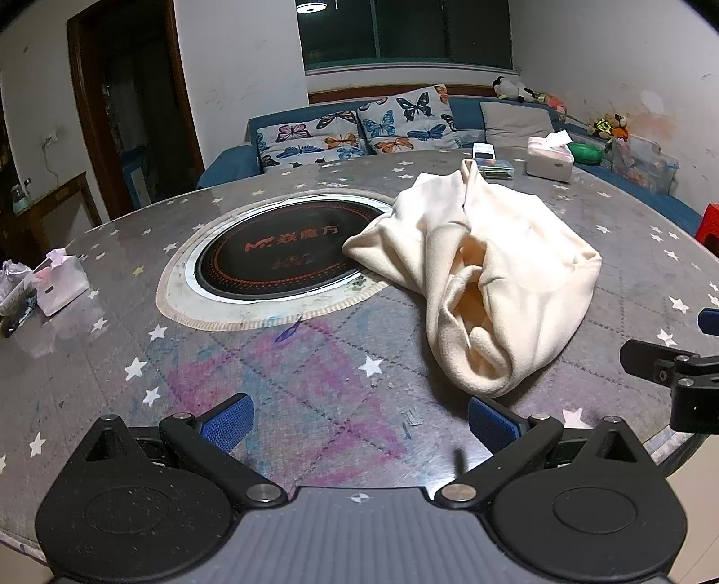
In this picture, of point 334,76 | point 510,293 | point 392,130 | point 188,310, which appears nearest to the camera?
point 510,293

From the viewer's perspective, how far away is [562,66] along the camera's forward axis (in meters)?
1.80

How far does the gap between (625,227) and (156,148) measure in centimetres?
409.0

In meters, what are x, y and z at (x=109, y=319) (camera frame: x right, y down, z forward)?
(-0.278, 0.004, 0.291)

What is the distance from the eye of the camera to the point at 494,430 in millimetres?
111

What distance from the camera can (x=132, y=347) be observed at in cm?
25.1

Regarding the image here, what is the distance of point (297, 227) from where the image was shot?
40.5 cm

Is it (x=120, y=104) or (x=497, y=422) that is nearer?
(x=497, y=422)

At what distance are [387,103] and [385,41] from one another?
1.13 meters

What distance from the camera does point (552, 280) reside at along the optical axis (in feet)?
0.72

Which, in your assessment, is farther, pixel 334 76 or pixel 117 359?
pixel 334 76

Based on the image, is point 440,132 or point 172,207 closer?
point 172,207

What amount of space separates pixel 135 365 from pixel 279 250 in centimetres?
20.1

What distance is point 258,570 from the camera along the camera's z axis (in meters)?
0.04

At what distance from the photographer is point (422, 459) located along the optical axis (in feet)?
0.53

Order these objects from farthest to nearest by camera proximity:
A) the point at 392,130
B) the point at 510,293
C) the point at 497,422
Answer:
the point at 392,130 → the point at 510,293 → the point at 497,422

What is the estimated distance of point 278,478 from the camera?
160 millimetres

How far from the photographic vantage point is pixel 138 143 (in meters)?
2.84

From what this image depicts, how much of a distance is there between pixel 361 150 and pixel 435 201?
171.8cm

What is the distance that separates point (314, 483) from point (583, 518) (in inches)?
5.52

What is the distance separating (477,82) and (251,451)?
10.298 ft

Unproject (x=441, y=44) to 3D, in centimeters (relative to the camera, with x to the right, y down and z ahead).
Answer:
(72.0, -246.5, 222.7)

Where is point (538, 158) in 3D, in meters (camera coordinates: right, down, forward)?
(0.309, -0.275, 0.481)
